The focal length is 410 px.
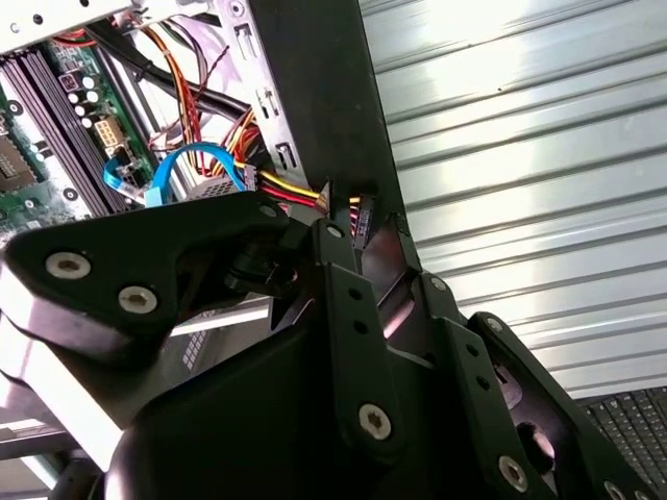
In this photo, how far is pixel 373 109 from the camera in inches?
6.03

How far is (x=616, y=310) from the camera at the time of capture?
0.416 metres

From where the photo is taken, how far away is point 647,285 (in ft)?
1.308

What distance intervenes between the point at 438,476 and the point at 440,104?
0.299 metres

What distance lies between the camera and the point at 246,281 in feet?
0.350

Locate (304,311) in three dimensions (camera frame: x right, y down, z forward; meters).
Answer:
(-0.007, 0.015, 0.099)

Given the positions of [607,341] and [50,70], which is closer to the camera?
[50,70]

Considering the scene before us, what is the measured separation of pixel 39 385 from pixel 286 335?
0.043 metres

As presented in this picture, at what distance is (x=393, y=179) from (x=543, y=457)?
0.355ft

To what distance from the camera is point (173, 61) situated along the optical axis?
0.826ft

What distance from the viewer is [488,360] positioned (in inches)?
3.67

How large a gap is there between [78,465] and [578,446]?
2.189ft

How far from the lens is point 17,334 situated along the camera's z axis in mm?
67

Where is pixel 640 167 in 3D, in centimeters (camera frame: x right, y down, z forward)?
(25.6, -6.7, 33.8)

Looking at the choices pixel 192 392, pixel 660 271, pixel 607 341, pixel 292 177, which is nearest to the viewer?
pixel 192 392

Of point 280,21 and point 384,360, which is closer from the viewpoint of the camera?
point 384,360

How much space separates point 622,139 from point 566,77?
73 mm

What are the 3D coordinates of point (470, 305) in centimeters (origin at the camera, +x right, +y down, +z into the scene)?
(14.1, 5.9, 42.0)

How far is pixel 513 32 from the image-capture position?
29.1cm

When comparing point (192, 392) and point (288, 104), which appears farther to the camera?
point (288, 104)

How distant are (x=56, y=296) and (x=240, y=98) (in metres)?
0.274

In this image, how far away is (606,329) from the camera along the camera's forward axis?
0.429 m

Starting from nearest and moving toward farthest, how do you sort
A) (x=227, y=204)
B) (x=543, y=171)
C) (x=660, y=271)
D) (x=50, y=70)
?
(x=227, y=204) < (x=50, y=70) < (x=543, y=171) < (x=660, y=271)
